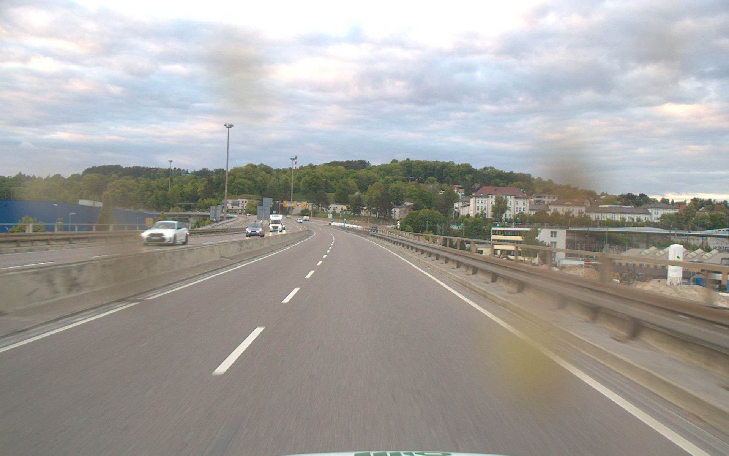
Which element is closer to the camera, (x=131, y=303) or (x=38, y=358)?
(x=38, y=358)

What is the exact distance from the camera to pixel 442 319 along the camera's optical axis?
10.2m

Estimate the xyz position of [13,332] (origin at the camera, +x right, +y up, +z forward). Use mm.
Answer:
(-4855, -1403, 8332)

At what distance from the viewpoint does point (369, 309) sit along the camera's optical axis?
11250 millimetres

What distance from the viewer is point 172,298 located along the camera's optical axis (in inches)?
502

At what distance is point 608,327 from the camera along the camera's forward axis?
27.8 ft

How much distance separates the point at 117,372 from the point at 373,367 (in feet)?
8.70

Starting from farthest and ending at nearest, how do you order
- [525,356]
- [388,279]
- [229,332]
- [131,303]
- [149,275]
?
[388,279]
[149,275]
[131,303]
[229,332]
[525,356]

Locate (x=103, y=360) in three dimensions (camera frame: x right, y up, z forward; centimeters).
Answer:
(-300, -145, 687)

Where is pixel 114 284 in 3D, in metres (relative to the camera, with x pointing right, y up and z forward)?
(-5.70, -1.26, 13.62)

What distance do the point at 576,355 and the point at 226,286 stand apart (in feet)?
32.8

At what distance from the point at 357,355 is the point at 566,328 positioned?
307cm

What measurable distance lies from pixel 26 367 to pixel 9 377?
484 millimetres

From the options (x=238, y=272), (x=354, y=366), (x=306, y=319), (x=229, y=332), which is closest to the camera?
(x=354, y=366)

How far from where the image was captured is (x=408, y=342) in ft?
26.5

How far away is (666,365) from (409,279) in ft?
39.2

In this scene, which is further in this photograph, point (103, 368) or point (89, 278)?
point (89, 278)

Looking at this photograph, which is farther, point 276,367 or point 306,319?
point 306,319

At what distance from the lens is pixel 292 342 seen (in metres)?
7.97

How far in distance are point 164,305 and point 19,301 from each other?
2.61 metres

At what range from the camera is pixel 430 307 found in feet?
38.5

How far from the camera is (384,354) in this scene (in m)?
7.34

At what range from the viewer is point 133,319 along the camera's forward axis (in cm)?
982
